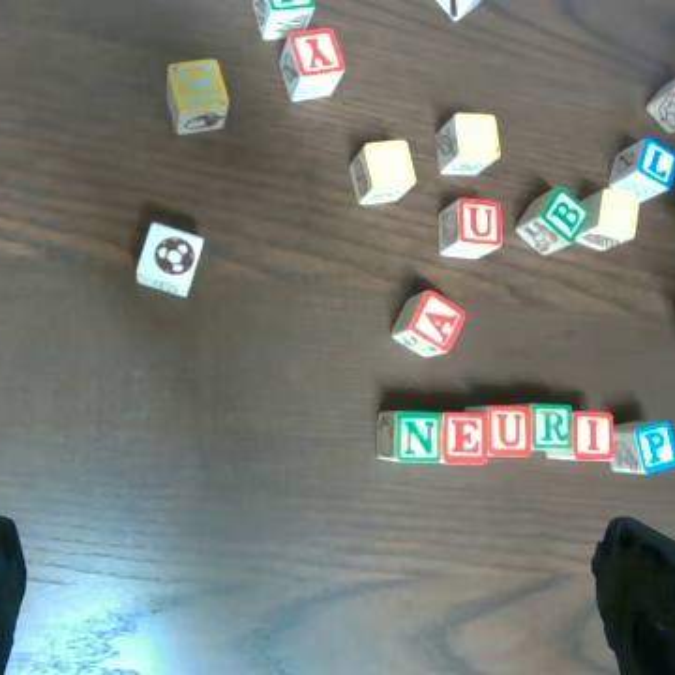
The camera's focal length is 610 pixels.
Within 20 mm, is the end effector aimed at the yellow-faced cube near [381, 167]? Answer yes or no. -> No.
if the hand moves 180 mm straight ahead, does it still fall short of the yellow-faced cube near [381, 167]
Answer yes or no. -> Yes.
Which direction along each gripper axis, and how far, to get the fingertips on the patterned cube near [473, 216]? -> 107 mm right, 28 mm down and 312 mm forward.
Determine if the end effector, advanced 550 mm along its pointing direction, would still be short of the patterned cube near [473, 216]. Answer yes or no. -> No.
